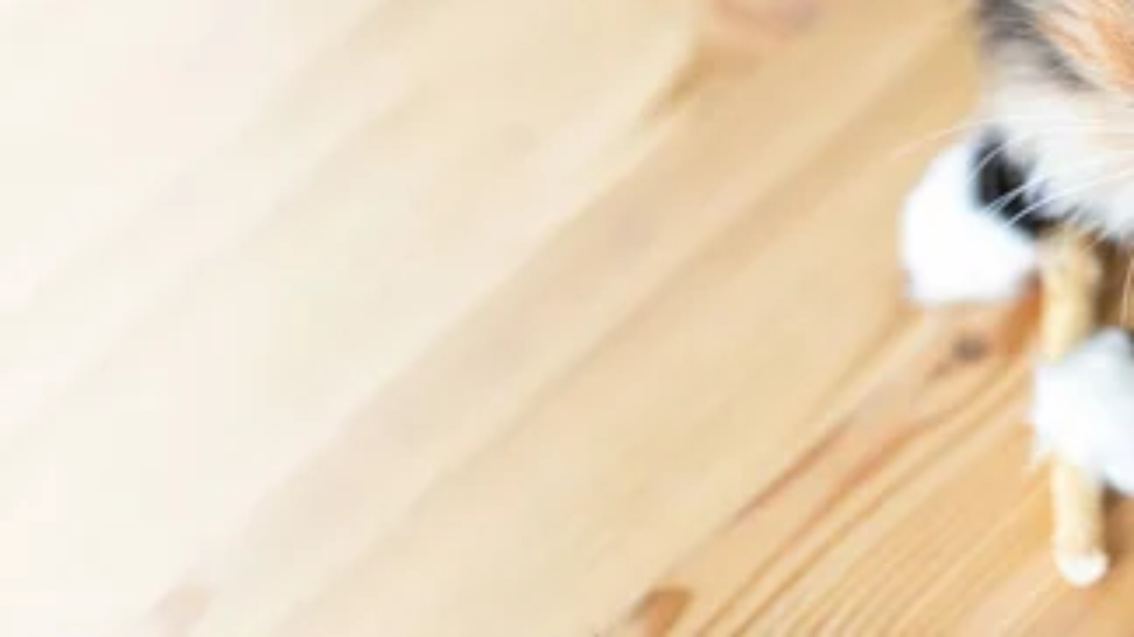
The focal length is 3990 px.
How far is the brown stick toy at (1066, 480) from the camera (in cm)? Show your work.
Endpoints: (1070, 229), (1077, 587)
Actual size ≈ 7.7 cm
Apparent size = √((1077 − 1070)² + (587 − 229)²) = 358 px
Distance from the camera = focal length × actual size / apparent size = 3990 × 7.7 / 358 = 85.8 cm
